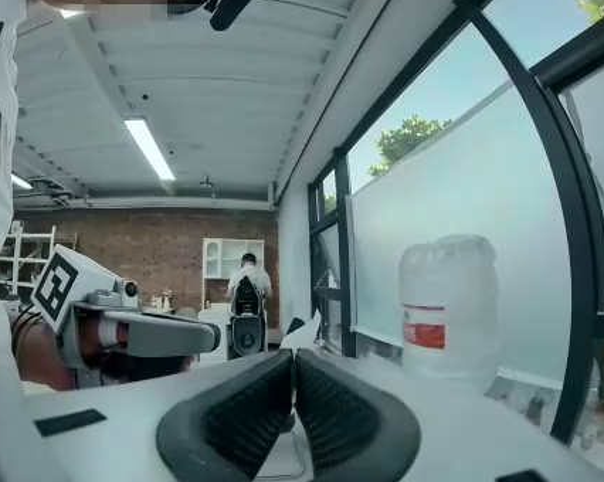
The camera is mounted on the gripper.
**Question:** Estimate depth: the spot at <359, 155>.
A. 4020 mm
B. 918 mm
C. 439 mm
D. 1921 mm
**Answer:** D.

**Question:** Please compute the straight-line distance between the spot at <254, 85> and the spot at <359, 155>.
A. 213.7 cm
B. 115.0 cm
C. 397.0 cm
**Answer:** B.

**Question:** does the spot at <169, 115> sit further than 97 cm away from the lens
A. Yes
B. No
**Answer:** A.

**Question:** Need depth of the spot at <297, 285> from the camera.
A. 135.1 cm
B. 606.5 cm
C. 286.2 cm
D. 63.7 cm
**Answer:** C.

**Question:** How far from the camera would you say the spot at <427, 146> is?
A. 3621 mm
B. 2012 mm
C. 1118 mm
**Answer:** C.

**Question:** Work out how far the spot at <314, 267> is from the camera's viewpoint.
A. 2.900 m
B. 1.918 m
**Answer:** A.

